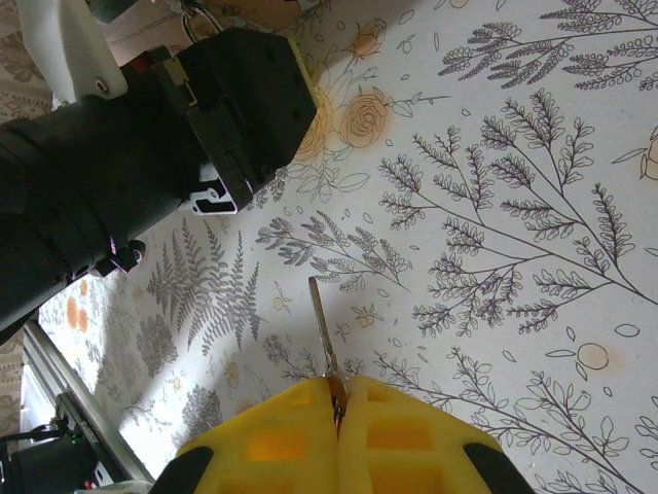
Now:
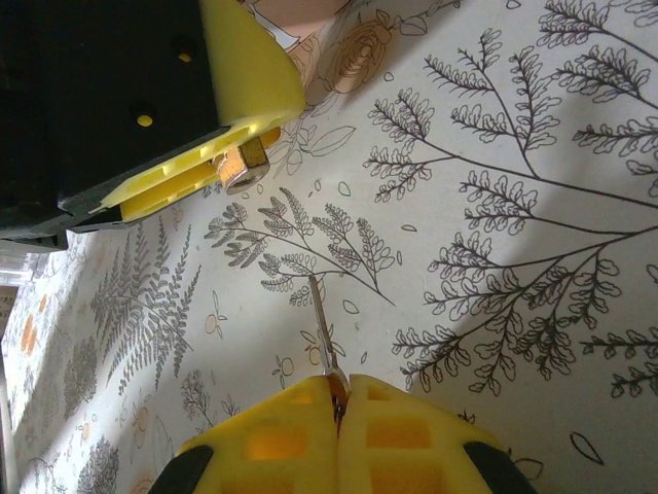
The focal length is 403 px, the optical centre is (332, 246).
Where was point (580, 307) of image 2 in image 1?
[505, 294]
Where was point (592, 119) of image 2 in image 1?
[509, 197]
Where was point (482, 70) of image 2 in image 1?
[450, 153]
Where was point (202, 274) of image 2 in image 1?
[261, 268]
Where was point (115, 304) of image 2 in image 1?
[177, 289]
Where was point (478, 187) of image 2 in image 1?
[453, 227]
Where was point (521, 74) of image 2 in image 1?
[472, 161]
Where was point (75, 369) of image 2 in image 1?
[148, 340]
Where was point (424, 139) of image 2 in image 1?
[418, 192]
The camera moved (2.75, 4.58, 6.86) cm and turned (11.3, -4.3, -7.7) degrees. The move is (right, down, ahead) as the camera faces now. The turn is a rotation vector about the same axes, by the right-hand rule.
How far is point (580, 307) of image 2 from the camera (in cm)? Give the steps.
In image 1: (505, 294)
Lens distortion: small
Corrected for the turn = (505, 294) rotated by (-11.3, 4.3, 7.7) degrees = (538, 408)
Disparity in y = 408 - 307 = 101 px
Pixels from centre = 408 - 246 = 162 px
Depth = (focal length * move down - pixels from centre * move ahead) / disparity = (403 * 4.58 - 162 * 6.86) / 101 = (1845.74 - 1111.32) / 101 = 734.42 / 101 = 7.3 cm
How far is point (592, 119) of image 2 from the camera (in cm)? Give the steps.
In image 1: (509, 197)
Lens distortion: small
Corrected for the turn = (509, 197) rotated by (-11.3, 4.3, 7.7) degrees = (546, 303)
Disparity in y = 303 - 119 = 184 px
Pixels from centre = 303 - 246 = 57 px
Depth = (focal length * move down - pixels from centre * move ahead) / disparity = (403 * 4.58 - 57 * 6.86) / 184 = (1845.74 - 391.02) / 184 = 1454.72 / 184 = 7.9 cm
